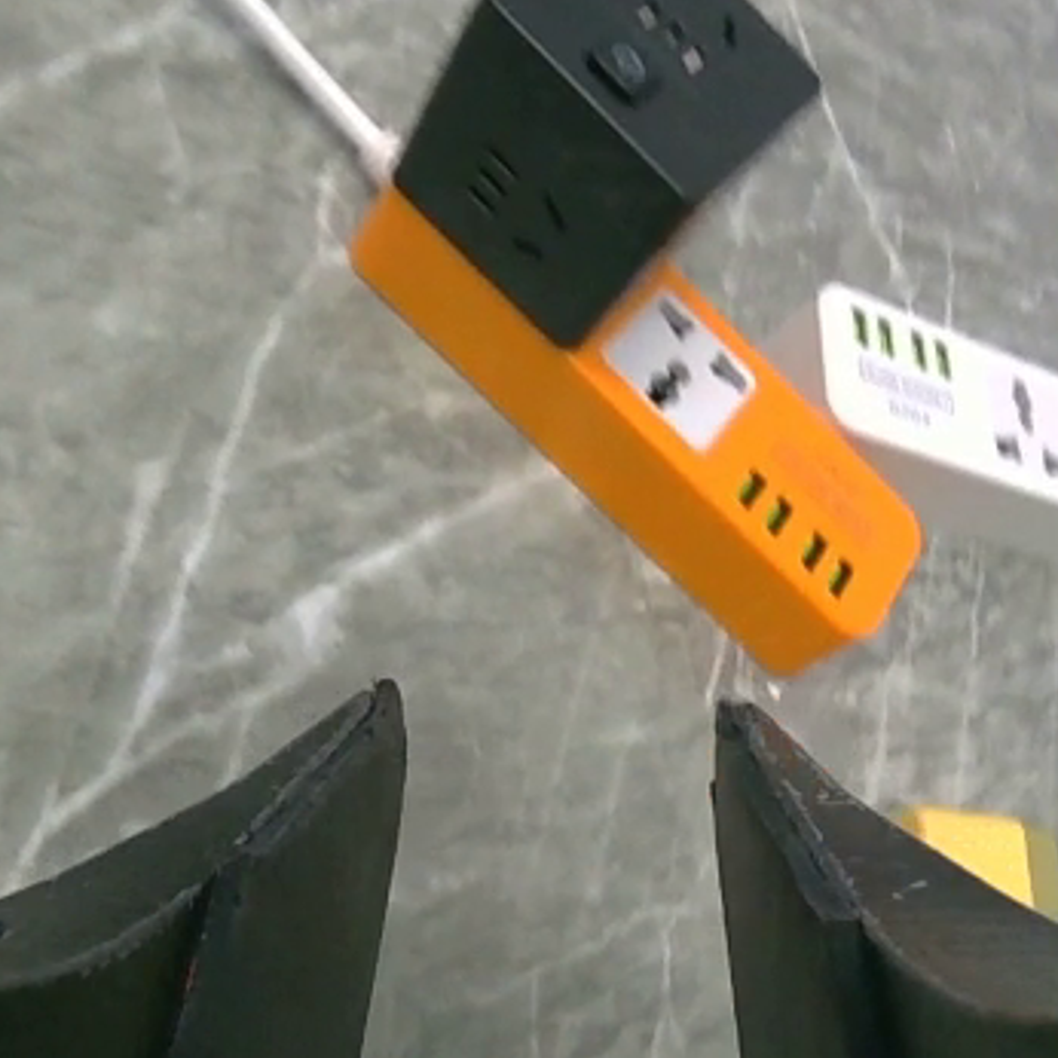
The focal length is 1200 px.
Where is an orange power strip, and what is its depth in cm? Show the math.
Location: (680, 432)
Endpoints: (567, 476), (719, 318)
Span in pixels = √((719 − 567)² + (476 − 318)²) = 219 px
Physical span ≈ 5.6 cm
Distance = focal length × physical span ÷ span in pixels = 1200 × 5.6 ÷ 219 = 30.7 cm
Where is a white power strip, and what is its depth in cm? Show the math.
Location: (1007, 451)
Endpoints: (951, 533), (1022, 361)
Span in pixels = √((1022 − 951)² + (533 − 361)²) = 186 px
Physical span ≈ 5.8 cm
Distance = focal length × physical span ÷ span in pixels = 1200 × 5.8 ÷ 186 = 37.4 cm
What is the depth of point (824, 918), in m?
0.08
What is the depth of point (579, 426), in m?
0.29
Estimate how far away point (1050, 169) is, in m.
0.49
